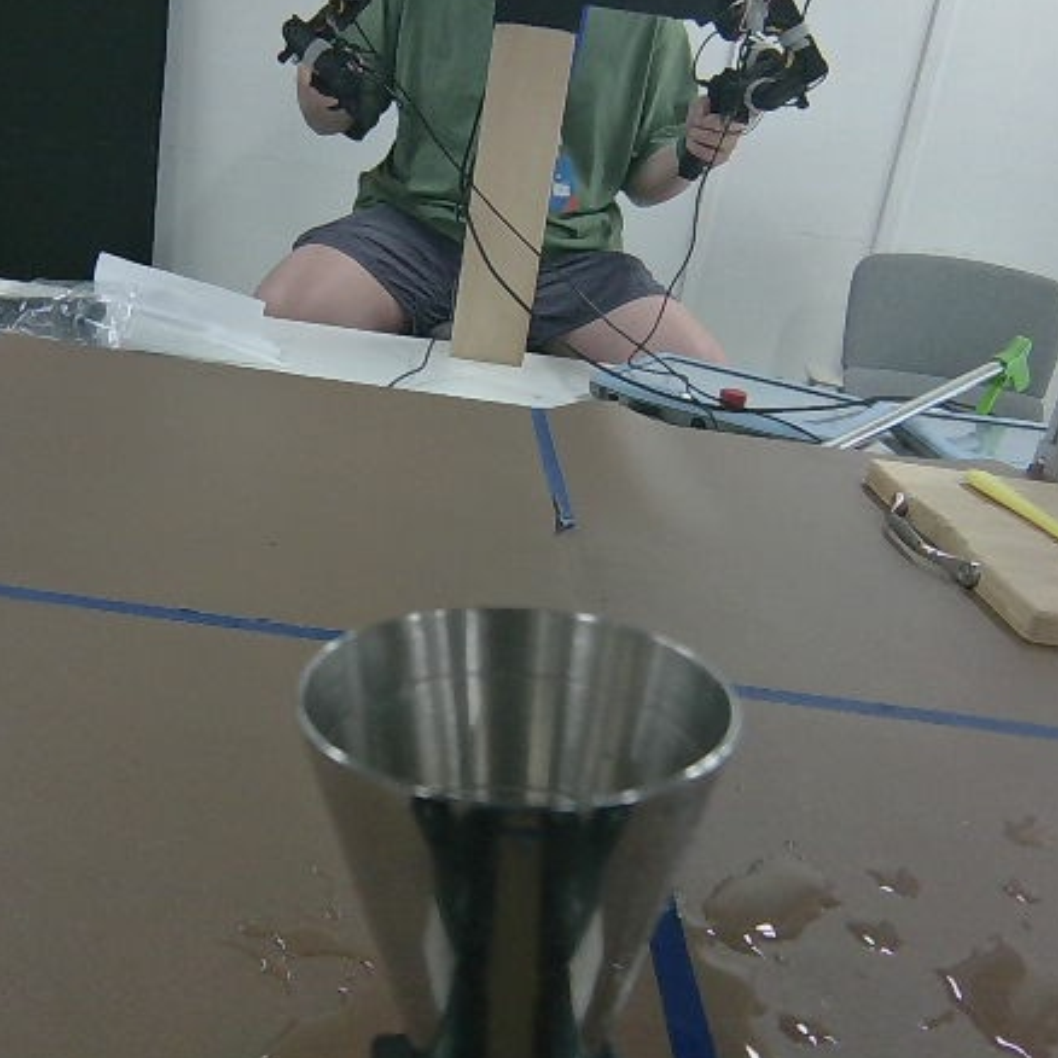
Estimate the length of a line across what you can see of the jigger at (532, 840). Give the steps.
Real size ≈ 5.4 cm
Endpoints: (339, 840), (687, 840)
Size in pixels = 687 − 339 = 348 px
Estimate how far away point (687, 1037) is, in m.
0.27
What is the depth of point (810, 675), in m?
0.46
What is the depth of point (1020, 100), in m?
2.51
